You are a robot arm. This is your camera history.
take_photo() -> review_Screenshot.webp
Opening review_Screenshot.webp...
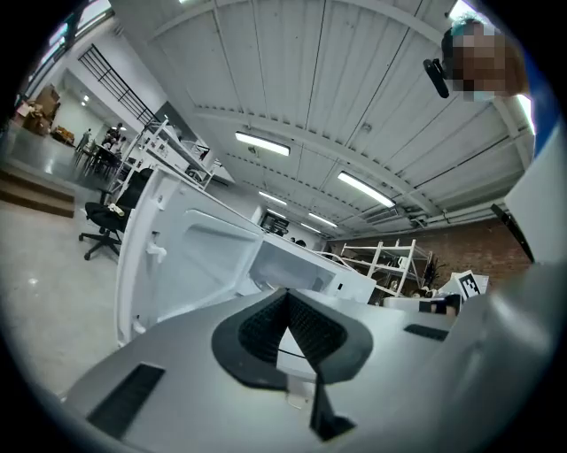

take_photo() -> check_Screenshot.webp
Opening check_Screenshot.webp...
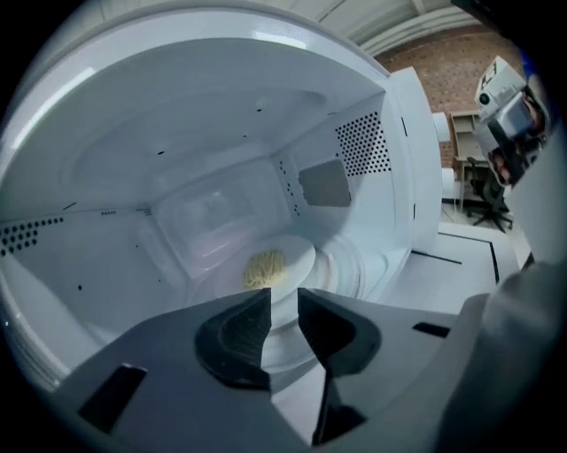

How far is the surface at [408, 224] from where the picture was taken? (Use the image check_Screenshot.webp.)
12 cm.
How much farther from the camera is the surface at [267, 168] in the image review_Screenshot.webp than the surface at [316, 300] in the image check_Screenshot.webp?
361 cm.
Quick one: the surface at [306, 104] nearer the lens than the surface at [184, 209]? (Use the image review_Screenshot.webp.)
No.
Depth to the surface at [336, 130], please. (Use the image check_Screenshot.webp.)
15 cm.
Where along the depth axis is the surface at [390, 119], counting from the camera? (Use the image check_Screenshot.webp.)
9 cm.
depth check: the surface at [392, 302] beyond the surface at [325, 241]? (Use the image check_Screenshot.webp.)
No.
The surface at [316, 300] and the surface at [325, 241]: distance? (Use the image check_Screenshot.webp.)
14 cm.
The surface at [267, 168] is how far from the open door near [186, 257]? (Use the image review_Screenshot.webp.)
393 cm.
